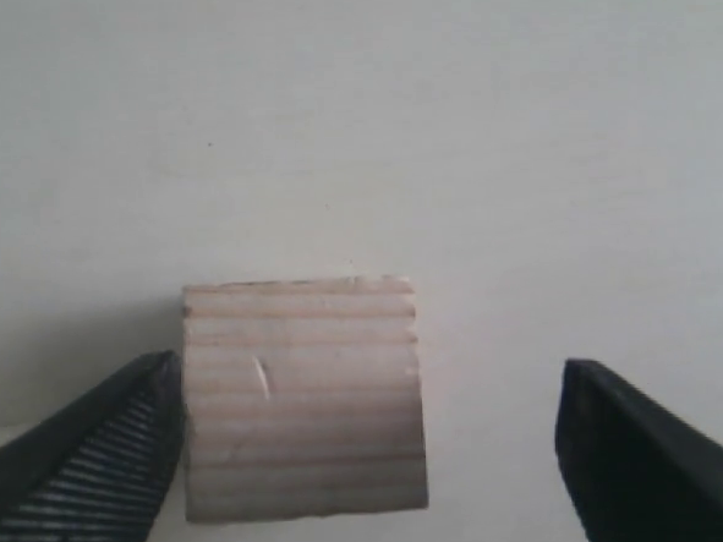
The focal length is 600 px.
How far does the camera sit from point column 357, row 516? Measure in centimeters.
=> 17.4 cm
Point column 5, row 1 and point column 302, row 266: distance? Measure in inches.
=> 4.6 in
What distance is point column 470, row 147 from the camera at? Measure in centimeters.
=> 17.9 cm
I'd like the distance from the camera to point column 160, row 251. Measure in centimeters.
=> 17.5 cm
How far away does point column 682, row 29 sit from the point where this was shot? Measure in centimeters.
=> 18.3 cm
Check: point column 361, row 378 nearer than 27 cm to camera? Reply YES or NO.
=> YES
